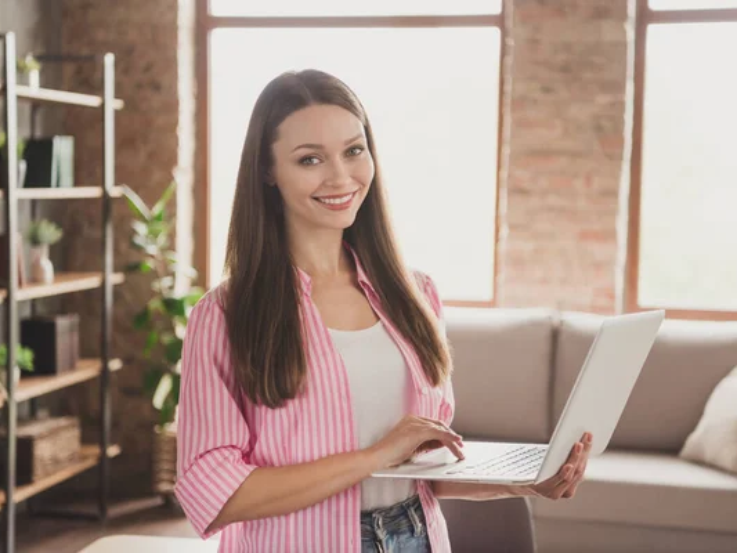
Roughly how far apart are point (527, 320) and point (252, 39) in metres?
2.00

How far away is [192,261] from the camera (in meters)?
5.30

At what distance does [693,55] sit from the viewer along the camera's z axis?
15.8 ft

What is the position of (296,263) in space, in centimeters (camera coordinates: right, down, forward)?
(-11, -2, 160)

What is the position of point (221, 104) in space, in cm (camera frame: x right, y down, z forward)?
(-74, -87, 528)

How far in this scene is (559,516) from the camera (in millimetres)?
3816

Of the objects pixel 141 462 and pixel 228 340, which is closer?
pixel 228 340

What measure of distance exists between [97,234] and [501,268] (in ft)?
6.44

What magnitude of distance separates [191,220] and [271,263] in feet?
12.4

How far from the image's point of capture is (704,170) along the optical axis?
486cm

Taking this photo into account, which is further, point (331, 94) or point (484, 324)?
point (484, 324)

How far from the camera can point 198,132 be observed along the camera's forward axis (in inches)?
207

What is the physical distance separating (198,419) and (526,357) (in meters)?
3.10

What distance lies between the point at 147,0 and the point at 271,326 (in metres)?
3.92

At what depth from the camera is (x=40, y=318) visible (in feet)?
14.4

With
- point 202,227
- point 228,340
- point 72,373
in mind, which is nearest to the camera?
point 228,340

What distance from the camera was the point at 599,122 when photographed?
4.74 metres

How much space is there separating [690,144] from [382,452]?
3.85 metres

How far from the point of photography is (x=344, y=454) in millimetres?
1415

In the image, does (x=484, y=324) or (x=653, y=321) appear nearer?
(x=653, y=321)

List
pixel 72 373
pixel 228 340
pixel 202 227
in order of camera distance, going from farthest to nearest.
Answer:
pixel 202 227
pixel 72 373
pixel 228 340

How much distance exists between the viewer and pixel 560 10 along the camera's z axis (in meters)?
4.73

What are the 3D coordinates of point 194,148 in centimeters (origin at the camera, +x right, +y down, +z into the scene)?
(-87, -64, 525)
